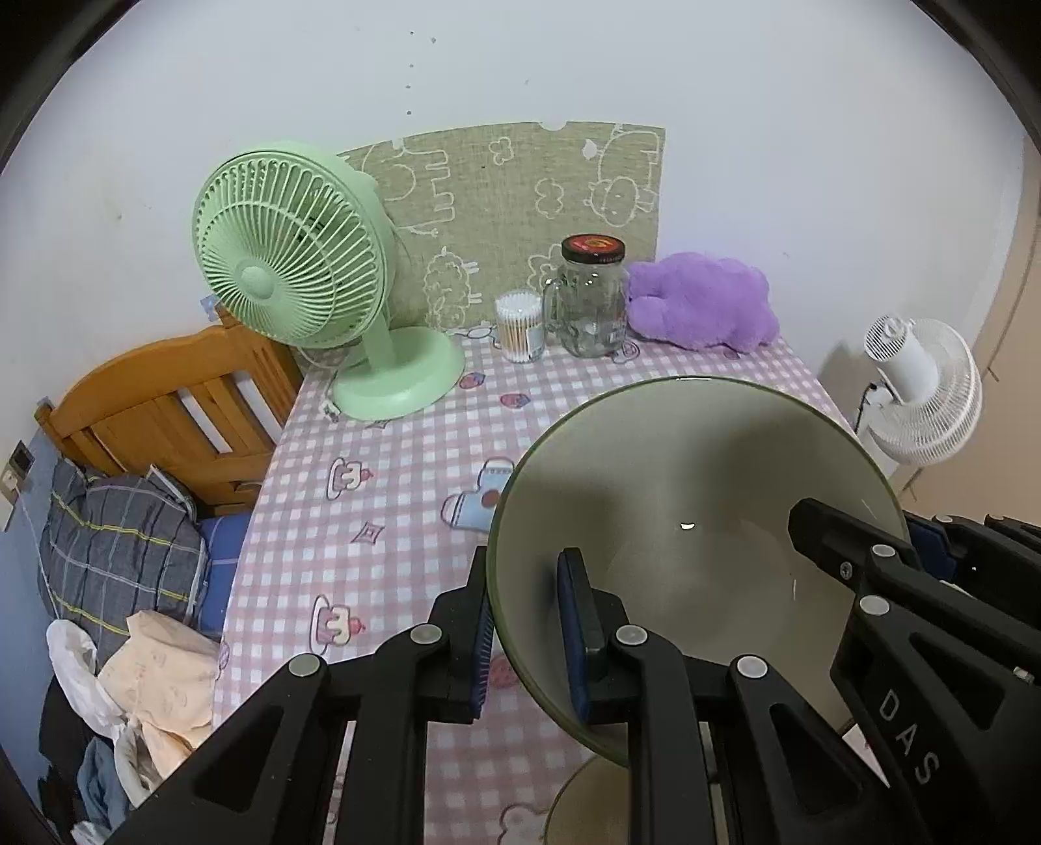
Q1. Turning the picture 90 degrees anticlockwise into portrait, which half would hold the purple plush, the top or bottom?
A: top
B: bottom
A1. A

Q2. To approach the green desk fan from the side facing the red lid, do I come in from the left or right, in the camera view?
A: left
B: right
A2. B

Q3. Compared with panning left, does panning the camera right carry less or more chance of the green desk fan blocking the middle of the view?
A: more
B: less
A3. B

